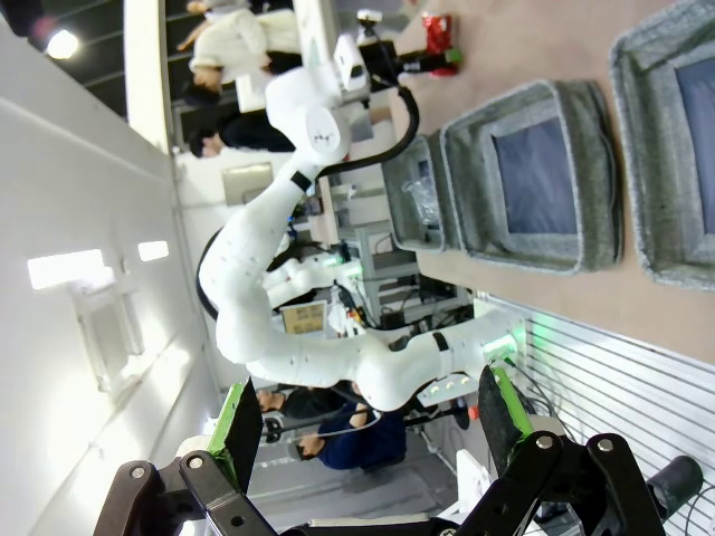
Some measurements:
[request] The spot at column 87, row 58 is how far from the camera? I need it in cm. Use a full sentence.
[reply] The distance from the camera to the spot at column 87, row 58 is 401.3 cm.
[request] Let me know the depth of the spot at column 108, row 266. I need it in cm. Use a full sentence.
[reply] The spot at column 108, row 266 has a depth from the camera of 306.4 cm.
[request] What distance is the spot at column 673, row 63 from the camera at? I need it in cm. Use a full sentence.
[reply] The camera sees the spot at column 673, row 63 at a depth of 25.2 cm.
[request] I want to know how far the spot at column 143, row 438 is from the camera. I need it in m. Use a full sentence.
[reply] The range from the camera to the spot at column 143, row 438 is 2.790 m.
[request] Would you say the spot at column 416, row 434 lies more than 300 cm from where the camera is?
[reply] Yes.
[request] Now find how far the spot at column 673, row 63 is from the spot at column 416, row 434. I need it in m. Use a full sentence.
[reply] The distance separating the spot at column 416, row 434 and the spot at column 673, row 63 is roughly 4.931 m.
